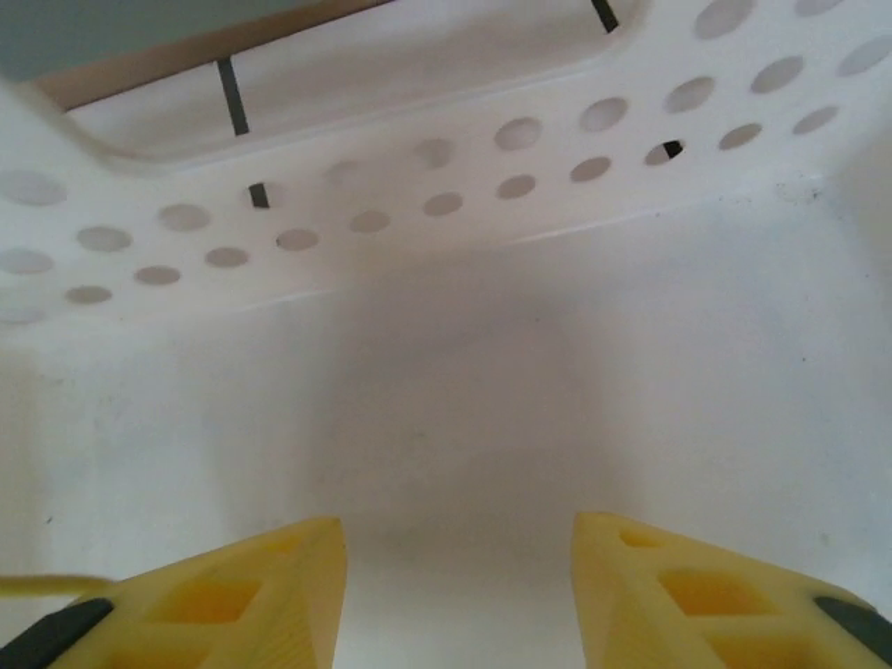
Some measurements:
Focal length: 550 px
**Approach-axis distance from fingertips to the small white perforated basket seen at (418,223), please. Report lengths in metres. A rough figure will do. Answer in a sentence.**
Along the tool axis, the small white perforated basket seen at (418,223) sits beyond the tool tip by 0.04 metres.

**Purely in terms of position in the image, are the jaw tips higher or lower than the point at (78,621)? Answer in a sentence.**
In the image, the jaw tips appear higher than the point at (78,621).

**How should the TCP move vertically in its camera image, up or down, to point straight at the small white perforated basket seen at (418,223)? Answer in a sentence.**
The gripper, to aim squarely at the small white perforated basket seen at (418,223), must move in the image up.

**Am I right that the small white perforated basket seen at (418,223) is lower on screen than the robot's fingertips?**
No.

